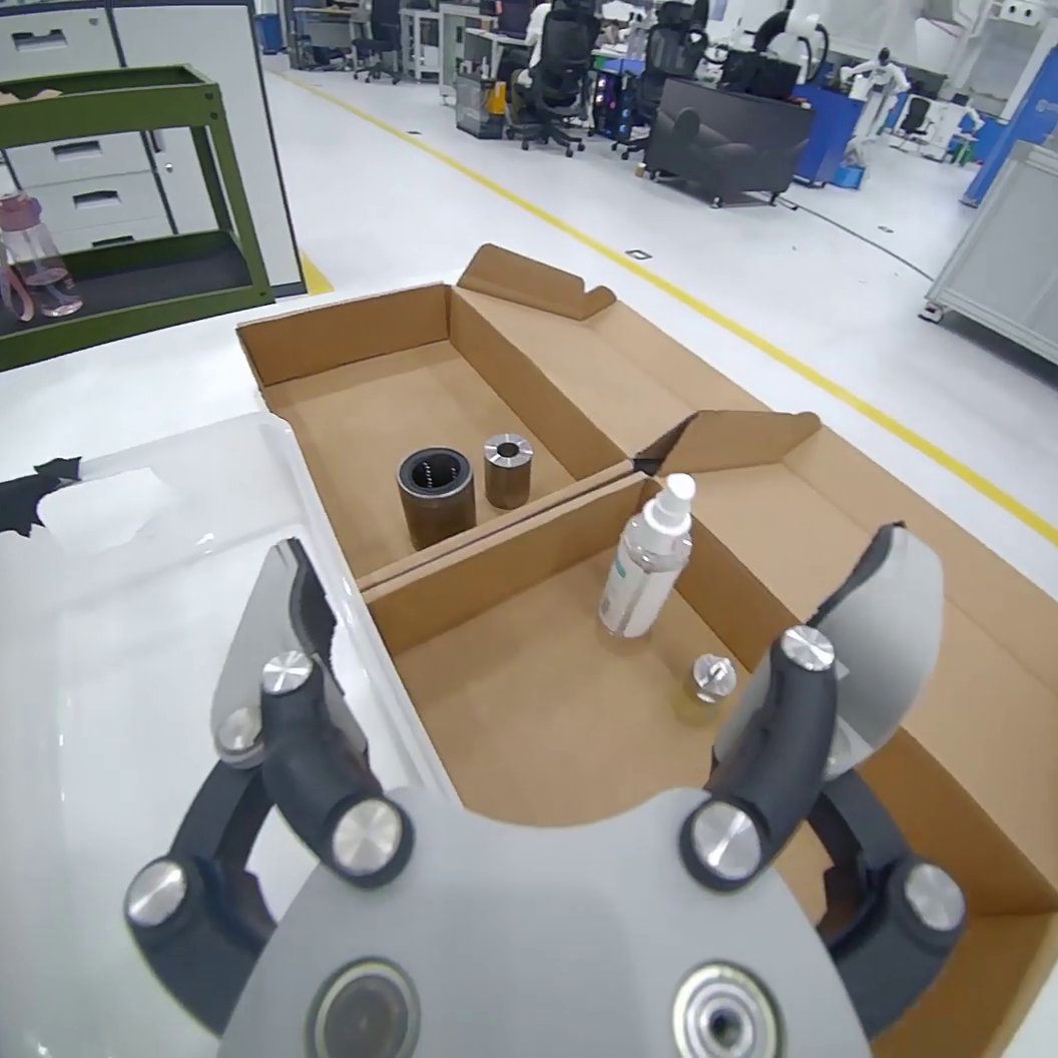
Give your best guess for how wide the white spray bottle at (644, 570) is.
40 millimetres.
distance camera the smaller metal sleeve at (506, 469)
372 millimetres.
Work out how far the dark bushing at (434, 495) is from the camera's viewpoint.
317 millimetres.
